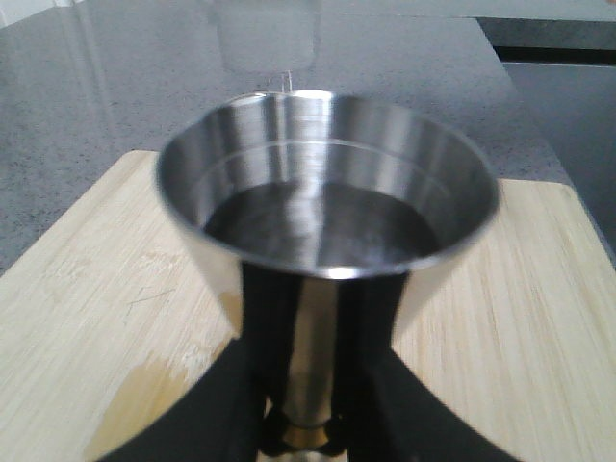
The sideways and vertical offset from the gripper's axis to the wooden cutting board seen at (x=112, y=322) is 7.9cm left and 4.0cm down.
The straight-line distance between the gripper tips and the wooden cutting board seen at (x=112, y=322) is 11.4cm.
